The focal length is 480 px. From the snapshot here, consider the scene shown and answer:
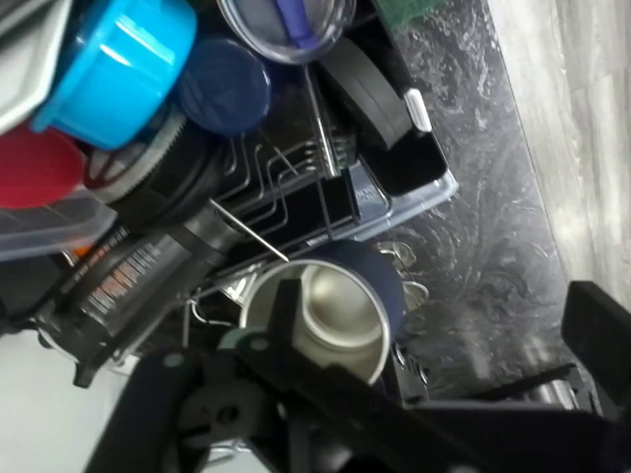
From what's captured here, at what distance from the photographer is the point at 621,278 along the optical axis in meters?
3.125

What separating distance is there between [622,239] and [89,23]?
313.3 centimetres

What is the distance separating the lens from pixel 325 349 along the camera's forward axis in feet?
1.187

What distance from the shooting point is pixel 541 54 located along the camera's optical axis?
1.627 meters

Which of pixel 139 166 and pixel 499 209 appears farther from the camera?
pixel 499 209

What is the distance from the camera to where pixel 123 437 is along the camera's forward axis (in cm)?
8.7

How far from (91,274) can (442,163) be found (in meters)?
0.321

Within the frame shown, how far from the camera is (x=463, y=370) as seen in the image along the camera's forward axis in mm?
1278

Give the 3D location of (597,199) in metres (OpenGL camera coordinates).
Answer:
(1.431, 0.189, -2.366)

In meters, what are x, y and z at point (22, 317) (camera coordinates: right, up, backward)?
(-0.257, -0.072, -0.444)

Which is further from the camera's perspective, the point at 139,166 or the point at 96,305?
the point at 96,305

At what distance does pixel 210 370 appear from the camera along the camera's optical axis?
11.4 cm

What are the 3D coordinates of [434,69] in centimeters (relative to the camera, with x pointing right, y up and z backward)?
(13.1, 18.4, -52.5)

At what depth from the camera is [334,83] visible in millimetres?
297

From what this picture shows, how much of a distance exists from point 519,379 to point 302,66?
4.556 feet

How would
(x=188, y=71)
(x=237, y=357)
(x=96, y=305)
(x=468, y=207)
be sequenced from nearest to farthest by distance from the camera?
(x=237, y=357) → (x=188, y=71) → (x=96, y=305) → (x=468, y=207)

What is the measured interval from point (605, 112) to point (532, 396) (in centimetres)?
121.2

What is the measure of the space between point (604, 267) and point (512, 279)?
2.527 meters

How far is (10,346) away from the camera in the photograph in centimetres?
56.8

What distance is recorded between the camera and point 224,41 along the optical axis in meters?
0.278

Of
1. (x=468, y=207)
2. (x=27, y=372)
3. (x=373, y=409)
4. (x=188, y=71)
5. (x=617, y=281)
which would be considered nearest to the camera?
(x=373, y=409)

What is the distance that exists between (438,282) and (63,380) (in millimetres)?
608
